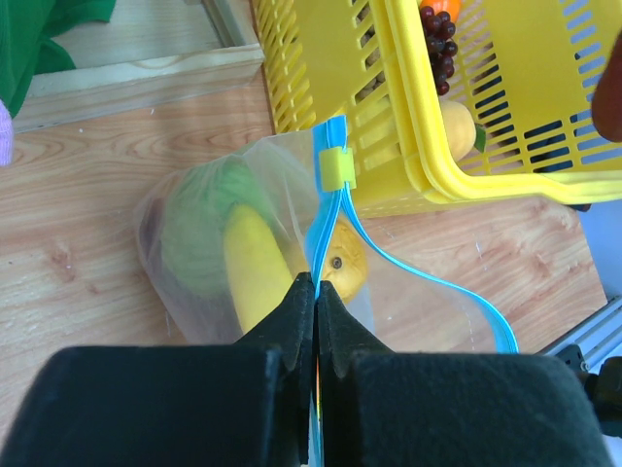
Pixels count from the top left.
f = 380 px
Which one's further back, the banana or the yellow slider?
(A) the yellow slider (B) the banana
B
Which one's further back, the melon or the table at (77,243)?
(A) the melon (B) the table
B
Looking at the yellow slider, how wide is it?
11 millimeters
